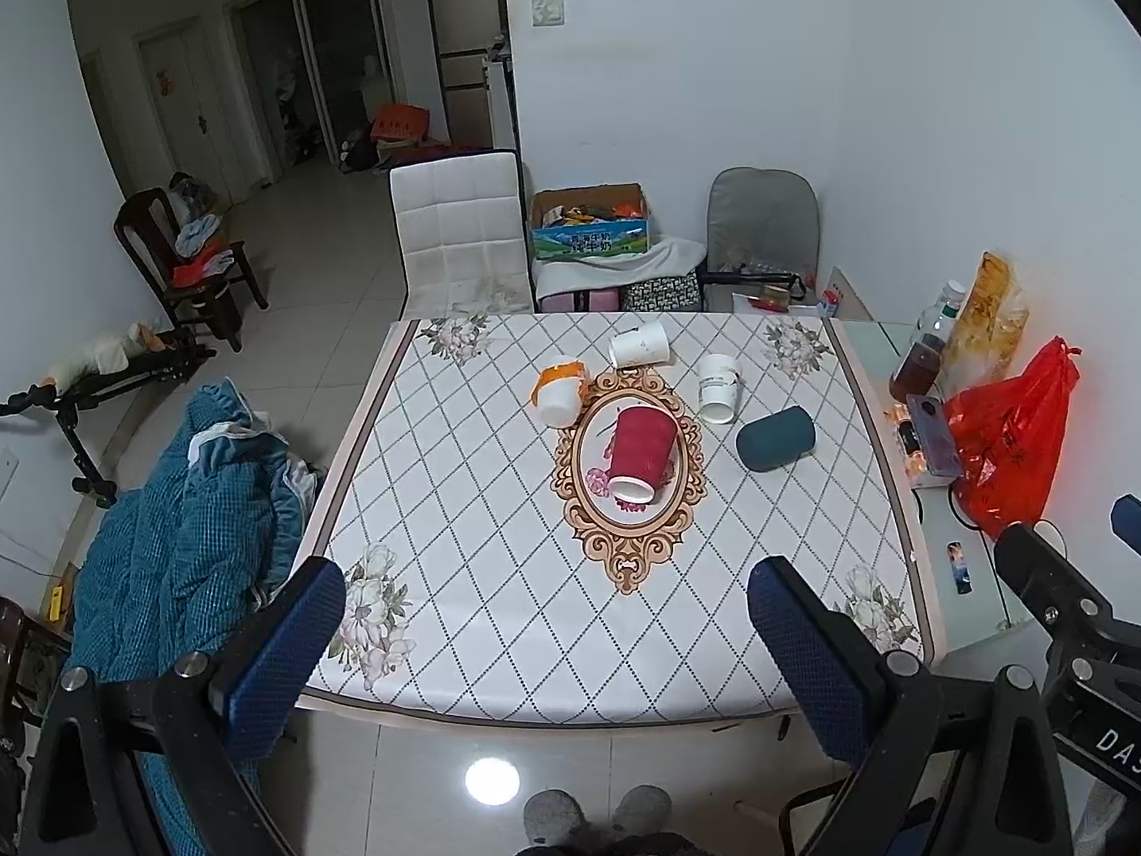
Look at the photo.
What's the red ribbed paper cup at (640, 453)'s width? 82 mm
The ornate oval medallion at (625, 552) — depth? 585 mm
Out of the table at (461, 639) and the red ribbed paper cup at (640, 453), which one is the farther away? The red ribbed paper cup
Need to know how long the red ribbed paper cup at (640, 453) is before moving on. 134 mm
In terms of depth, which comes first from the camera: the plain white paper cup at (638, 345) or the dark teal cup at (774, 438)? The dark teal cup
